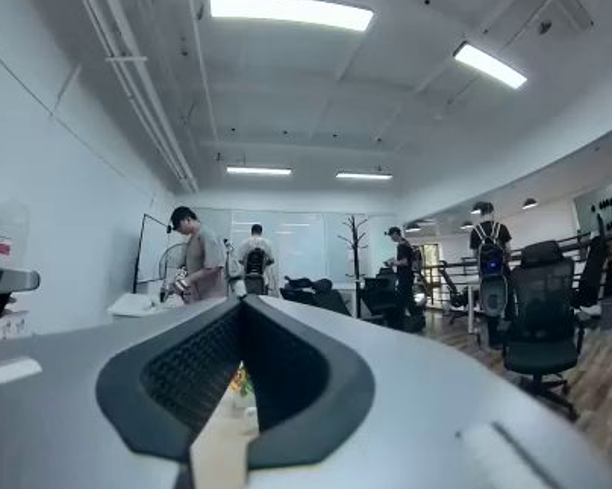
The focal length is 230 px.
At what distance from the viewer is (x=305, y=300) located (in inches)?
101.40

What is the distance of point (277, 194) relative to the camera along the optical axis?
5.193m

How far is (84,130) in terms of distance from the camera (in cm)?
132.4

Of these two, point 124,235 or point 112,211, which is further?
point 124,235

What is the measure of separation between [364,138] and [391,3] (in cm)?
301.6

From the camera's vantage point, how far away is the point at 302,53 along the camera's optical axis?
7.655 ft

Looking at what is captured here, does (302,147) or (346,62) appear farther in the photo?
(302,147)

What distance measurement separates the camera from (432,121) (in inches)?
161.34

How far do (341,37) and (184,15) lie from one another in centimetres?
191.8

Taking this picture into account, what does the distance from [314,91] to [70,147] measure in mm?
3240

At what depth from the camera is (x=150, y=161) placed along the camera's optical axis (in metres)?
2.976

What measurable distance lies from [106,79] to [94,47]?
0.400m

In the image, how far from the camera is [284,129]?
13.344 ft

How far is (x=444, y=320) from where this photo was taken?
168.24 inches

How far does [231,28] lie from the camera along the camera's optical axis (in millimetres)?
1766

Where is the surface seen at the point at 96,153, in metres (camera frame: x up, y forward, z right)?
(0.839, 1.592, -2.131)

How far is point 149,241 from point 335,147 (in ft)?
12.699

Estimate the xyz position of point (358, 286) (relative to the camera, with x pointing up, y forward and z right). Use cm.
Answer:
(-48.8, 274.6, 59.8)

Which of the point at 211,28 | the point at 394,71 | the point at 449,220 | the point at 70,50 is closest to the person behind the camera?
the point at 70,50

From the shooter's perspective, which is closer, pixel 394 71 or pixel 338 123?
pixel 394 71

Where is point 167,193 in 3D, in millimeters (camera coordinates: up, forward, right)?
(934, 3903, -2719)

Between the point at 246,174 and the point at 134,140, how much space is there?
287.0 cm

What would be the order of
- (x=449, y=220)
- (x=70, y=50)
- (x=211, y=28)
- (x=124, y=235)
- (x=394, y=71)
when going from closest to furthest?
(x=70, y=50) → (x=211, y=28) → (x=124, y=235) → (x=394, y=71) → (x=449, y=220)
